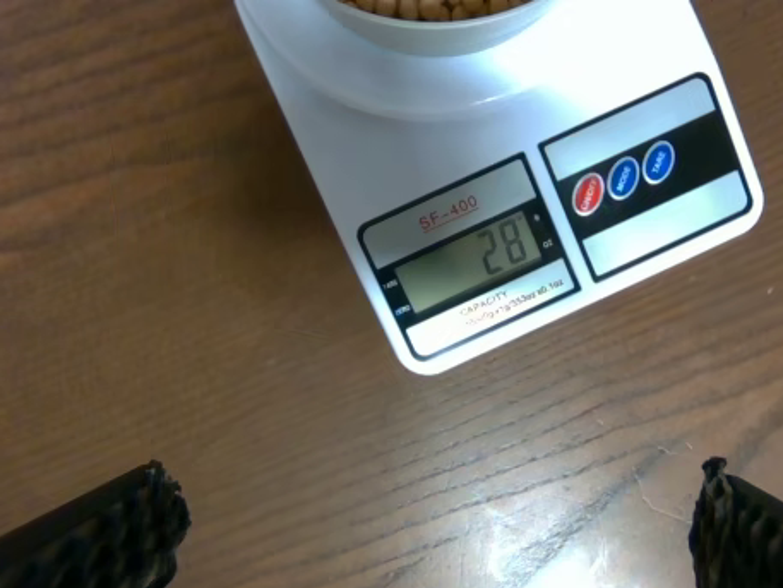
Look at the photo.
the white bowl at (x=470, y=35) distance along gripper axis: 9.7 cm
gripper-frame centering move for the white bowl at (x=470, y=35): right by 0.8 cm / up by 7.3 cm
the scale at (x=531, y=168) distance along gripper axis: 13.5 cm
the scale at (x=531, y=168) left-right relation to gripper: right
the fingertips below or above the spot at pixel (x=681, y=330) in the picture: below
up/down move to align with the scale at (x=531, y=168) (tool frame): up by 2.9 cm
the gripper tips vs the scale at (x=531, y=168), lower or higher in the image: lower
